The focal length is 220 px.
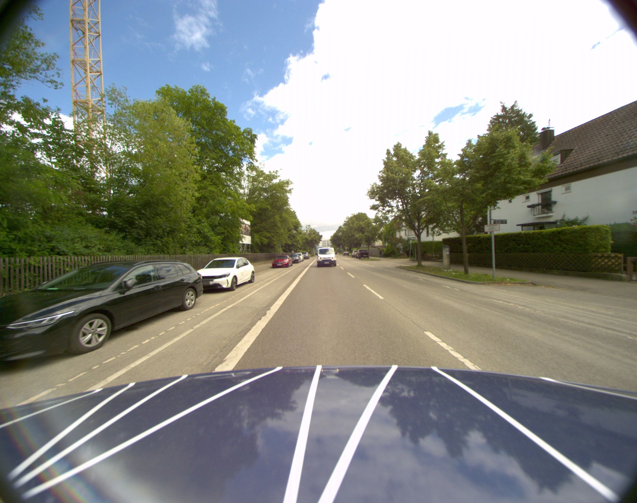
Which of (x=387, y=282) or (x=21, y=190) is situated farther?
(x=387, y=282)

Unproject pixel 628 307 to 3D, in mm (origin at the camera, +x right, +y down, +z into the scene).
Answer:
(8372, 1460, 6073)

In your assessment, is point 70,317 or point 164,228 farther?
point 164,228

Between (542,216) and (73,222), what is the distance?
2871 centimetres

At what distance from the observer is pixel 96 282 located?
5368mm

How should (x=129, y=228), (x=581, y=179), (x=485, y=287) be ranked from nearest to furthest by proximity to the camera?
1. (x=485, y=287)
2. (x=129, y=228)
3. (x=581, y=179)

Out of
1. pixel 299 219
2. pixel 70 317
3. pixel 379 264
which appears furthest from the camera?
pixel 299 219

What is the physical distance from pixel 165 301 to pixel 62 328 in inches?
82.2

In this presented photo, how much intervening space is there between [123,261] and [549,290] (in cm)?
1758

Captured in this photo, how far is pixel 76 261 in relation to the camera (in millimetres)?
7916

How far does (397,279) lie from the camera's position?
40.5 feet

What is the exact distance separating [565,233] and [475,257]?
6370 mm

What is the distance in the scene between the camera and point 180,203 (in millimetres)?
13370

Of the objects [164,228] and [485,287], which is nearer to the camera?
[485,287]

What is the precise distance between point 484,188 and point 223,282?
12868 mm

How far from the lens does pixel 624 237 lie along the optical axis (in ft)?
37.7

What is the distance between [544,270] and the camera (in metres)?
11.7

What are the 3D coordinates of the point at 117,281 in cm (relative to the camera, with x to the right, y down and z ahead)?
(-409, 56, 453)

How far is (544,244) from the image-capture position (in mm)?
11586

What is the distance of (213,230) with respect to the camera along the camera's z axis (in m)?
19.0

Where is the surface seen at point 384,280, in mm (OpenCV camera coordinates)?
(3495, 1421, 12148)

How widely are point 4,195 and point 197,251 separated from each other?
32.1 ft

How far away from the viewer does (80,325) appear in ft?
12.1
